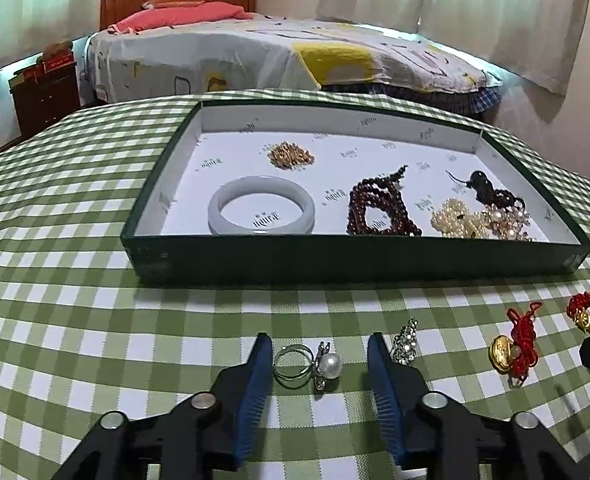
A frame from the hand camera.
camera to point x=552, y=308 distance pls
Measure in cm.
16.1

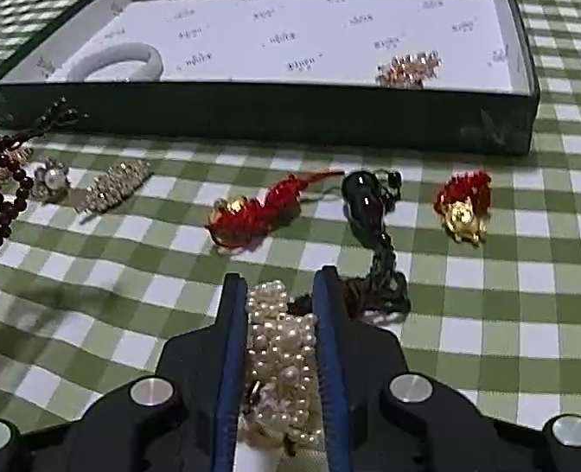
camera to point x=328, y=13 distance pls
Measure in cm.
36.8

